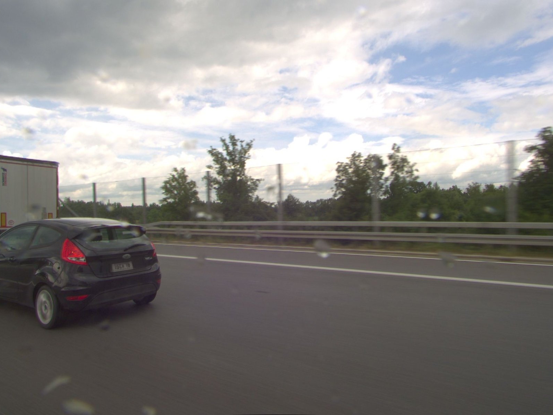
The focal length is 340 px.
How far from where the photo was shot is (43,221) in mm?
14491

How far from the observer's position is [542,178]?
2422 cm

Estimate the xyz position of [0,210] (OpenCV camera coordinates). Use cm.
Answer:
(-1114, 12, 1353)

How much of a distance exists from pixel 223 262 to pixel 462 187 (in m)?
9.65

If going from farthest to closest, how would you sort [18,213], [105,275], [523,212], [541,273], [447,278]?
1. [523,212]
2. [18,213]
3. [541,273]
4. [447,278]
5. [105,275]

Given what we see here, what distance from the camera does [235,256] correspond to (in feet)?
39.8

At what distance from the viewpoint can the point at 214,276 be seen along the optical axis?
8.38 metres

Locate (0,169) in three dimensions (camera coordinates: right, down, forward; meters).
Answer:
(-11.21, -1.47, 13.64)

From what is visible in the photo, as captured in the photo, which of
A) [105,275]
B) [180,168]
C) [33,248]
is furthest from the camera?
[180,168]

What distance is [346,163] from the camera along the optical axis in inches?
1911

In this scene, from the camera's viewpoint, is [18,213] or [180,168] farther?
[180,168]

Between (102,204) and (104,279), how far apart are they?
25.0 meters

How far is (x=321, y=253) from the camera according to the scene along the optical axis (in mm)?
13267

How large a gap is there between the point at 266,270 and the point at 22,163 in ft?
33.9

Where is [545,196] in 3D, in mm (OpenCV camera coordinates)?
(19243, -746, 24532)

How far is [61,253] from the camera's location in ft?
16.1

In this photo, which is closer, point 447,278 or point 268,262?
point 447,278

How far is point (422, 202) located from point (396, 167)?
30.2 feet

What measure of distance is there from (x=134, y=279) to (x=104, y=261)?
1.39ft

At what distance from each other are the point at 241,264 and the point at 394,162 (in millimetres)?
38462

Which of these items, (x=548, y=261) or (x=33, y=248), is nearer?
(x=33, y=248)

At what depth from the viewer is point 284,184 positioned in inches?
694

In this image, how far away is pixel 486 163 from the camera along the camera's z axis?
1307cm
